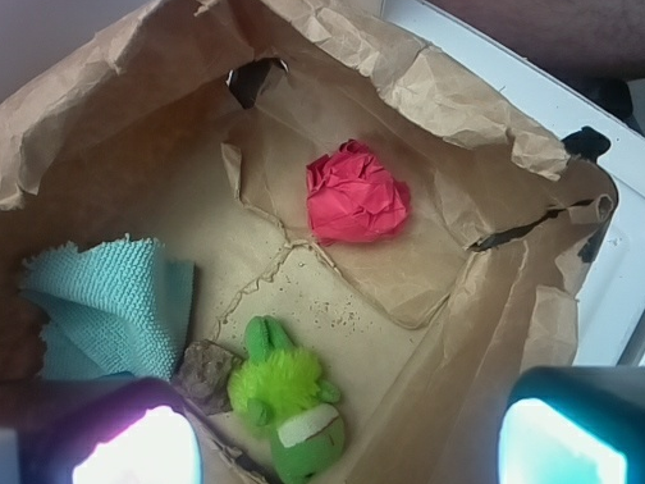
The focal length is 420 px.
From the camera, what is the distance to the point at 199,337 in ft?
0.76

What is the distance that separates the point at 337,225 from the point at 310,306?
5.3 centimetres

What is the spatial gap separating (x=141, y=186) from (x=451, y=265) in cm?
17.4

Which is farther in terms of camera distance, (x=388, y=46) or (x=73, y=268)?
(x=73, y=268)

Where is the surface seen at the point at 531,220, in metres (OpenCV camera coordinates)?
(0.084, -0.009, 0.167)

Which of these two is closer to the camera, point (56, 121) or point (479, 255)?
point (56, 121)

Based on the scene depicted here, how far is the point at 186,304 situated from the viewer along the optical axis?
218mm

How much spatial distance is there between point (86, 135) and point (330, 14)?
0.11m

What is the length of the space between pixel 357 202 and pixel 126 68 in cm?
10.6

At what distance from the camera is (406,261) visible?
229 mm

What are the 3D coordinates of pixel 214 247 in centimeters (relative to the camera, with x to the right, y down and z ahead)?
(-6.1, 0.3, 24.1)

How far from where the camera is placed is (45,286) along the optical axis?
18.4 centimetres

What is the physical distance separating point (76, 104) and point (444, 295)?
0.19m

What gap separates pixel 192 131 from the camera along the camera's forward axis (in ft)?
0.79

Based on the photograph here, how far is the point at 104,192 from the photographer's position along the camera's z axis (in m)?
0.22

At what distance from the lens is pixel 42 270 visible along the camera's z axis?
0.602ft

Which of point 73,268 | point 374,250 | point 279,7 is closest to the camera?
point 279,7

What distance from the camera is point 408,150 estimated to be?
0.738ft

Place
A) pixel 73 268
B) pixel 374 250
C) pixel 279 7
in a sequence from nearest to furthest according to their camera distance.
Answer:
pixel 279 7 → pixel 73 268 → pixel 374 250

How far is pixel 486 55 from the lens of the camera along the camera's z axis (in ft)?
0.88

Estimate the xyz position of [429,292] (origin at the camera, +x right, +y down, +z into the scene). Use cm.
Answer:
(5.7, 2.7, 22.5)

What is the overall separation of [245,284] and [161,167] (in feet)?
0.26
